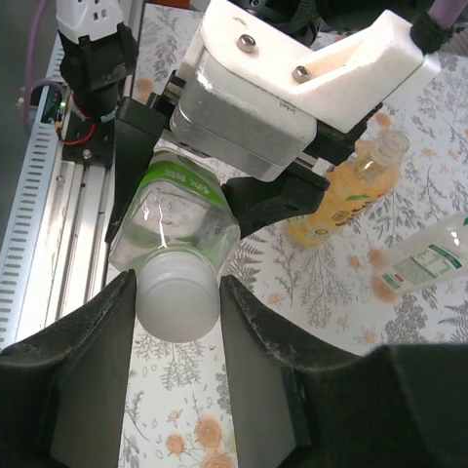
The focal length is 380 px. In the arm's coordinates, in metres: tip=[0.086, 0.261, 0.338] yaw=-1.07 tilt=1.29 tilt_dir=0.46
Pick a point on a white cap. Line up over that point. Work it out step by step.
White cap: pixel (177, 304)
Spot straight below the gripper: (176, 281)
Error right in the picture ≈ 0.000 m
Error up in the picture ≈ -0.010 m
Picture right, in the arm's axes = (cos(yaw), sin(yaw)) = (cos(-1.07), sin(-1.07)) = (0.480, -0.877)
Picture up, in the arm's axes = (-sin(yaw), cos(yaw)) = (0.877, 0.480)
Move = error right · picture right + error up · picture up = 0.000 · (0.480, -0.877) + (-0.010) · (0.877, 0.480) = (-0.009, -0.005) m
New position = tip + move = (0.086, 0.261) + (-0.009, -0.005) = (0.077, 0.256) m
Distance to move = √((-0.009)² + (-0.005)²) = 0.010 m
Lined up before the move (within 0.02 m)? 0.010 < 0.02, so yes
